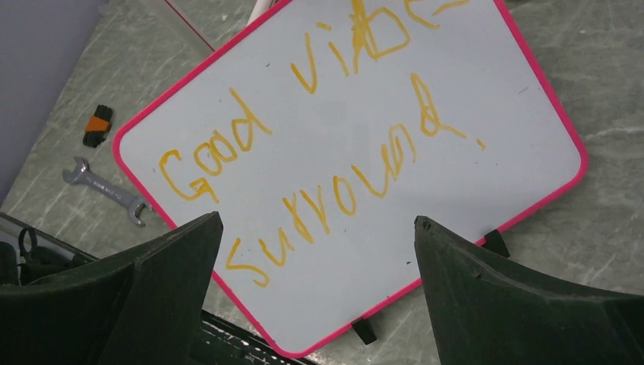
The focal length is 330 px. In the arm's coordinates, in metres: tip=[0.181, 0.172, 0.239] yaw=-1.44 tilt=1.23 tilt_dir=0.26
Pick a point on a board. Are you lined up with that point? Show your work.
Board: at (370, 115)
Spot straight below the gripper: (388, 261)
Gap right in the image ≈ 0.004 m
Gap up in the image ≈ 0.116 m
Image right, in the arm's axes = (cos(yaw), sin(yaw)) = (cos(-1.44), sin(-1.44)) = (0.130, -0.991)
Image up, in the arm's axes = (-sin(yaw), cos(yaw)) = (0.991, 0.130)
Move = gap right * image right + gap up * image up = 0.004 * (0.130, -0.991) + 0.116 * (0.991, 0.130) = (0.115, 0.011) m
Target = tip + move = (0.181, 0.172) + (0.115, 0.011) = (0.296, 0.183) m
Distance to move = sqrt(0.115^2 + 0.011^2) = 0.116 m
Lined up (within 0.02 m)? 0.116 >= 0.02, so no
